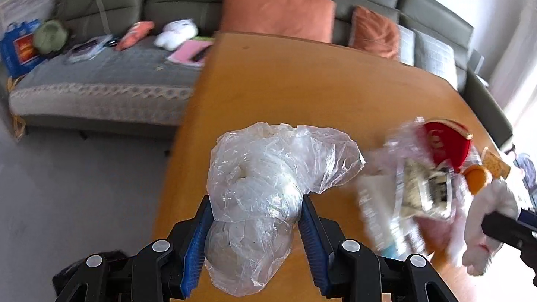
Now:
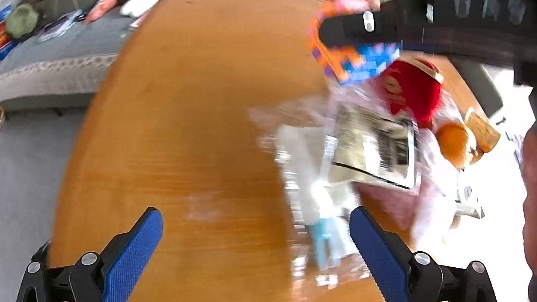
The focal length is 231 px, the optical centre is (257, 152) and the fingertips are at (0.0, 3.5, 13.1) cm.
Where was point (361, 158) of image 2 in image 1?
[419, 199]
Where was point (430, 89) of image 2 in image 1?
[463, 145]
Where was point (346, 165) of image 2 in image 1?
[410, 205]
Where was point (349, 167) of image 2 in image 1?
[412, 206]
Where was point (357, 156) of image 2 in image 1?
[417, 197]
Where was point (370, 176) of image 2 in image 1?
[424, 211]
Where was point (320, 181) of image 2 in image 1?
[394, 217]
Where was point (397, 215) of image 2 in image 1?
[437, 239]
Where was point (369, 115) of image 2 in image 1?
[422, 166]
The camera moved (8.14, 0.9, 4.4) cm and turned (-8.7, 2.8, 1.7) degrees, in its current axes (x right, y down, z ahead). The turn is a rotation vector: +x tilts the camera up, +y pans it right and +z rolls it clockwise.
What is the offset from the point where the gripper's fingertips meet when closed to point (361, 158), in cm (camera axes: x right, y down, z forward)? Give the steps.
Same point in image 1: (419, 199)
Lens distortion: too large to triangulate
Depth by eye ≈ 16.3 cm
Right of the camera ≈ 7.9 cm
Down from the camera ≈ 0.5 cm
From the fingertips = (right, down, depth) − fingertips = (7.9, 0.5, 16.3) − (0.0, 3.5, 13.1) = (7.9, -3.0, 3.2) cm
Between the fingers? no
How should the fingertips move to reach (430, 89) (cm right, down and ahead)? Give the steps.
Same point in image 1: (463, 145)
Lens distortion: too large to triangulate
Depth by eye ≈ 14.8 cm
Right of the camera ≈ 14.5 cm
Down from the camera ≈ -5.3 cm
From the fingertips = (right, down, depth) − fingertips = (14.5, -5.3, 14.8) − (0.0, 3.5, 13.1) = (14.5, -8.8, 1.7) cm
Between the fingers? no
